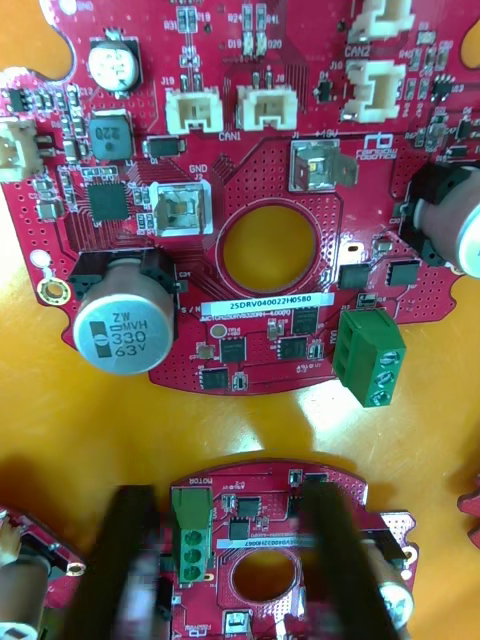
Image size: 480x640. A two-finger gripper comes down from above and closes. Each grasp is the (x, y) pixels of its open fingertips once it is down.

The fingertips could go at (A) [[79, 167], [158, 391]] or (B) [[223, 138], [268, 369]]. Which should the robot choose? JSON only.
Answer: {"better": "A", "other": "misses"}

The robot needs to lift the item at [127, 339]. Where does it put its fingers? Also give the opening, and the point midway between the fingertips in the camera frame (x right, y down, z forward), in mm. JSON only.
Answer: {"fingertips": [[27, 311], [234, 283]], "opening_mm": 39, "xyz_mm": [-18, -2, 73]}

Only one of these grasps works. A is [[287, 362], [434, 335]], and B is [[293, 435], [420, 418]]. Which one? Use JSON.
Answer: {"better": "A", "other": "misses"}

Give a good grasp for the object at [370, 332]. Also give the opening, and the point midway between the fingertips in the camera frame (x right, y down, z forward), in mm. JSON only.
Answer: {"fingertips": [[292, 350], [427, 344]], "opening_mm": 31, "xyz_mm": [29, 8, 86]}

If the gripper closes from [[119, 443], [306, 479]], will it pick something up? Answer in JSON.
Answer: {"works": false, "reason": "misses"}

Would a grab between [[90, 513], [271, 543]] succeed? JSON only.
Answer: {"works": true}

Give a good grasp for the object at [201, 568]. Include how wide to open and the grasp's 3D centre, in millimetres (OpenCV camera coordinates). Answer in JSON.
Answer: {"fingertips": [[128, 521], [245, 530]], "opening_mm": 31, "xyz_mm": [-10, 54, 98]}

